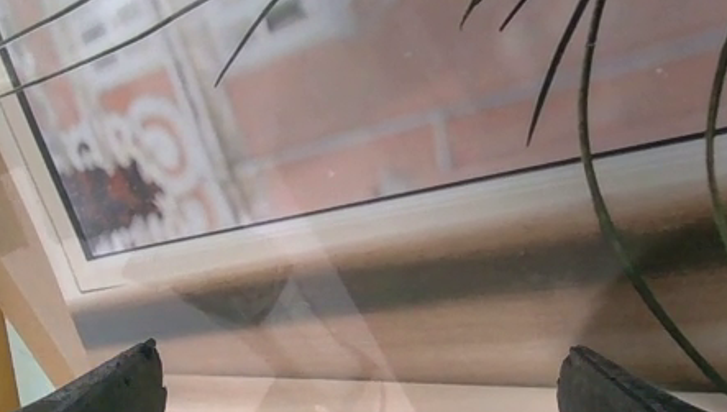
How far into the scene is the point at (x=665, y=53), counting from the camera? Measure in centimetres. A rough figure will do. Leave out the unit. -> 12
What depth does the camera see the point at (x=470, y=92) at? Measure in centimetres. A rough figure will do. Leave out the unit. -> 15
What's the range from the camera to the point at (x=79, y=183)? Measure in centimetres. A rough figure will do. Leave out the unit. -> 24
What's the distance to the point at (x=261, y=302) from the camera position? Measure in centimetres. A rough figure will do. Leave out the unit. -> 20
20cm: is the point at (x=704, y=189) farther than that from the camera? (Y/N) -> N
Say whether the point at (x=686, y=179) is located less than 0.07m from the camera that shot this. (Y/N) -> N
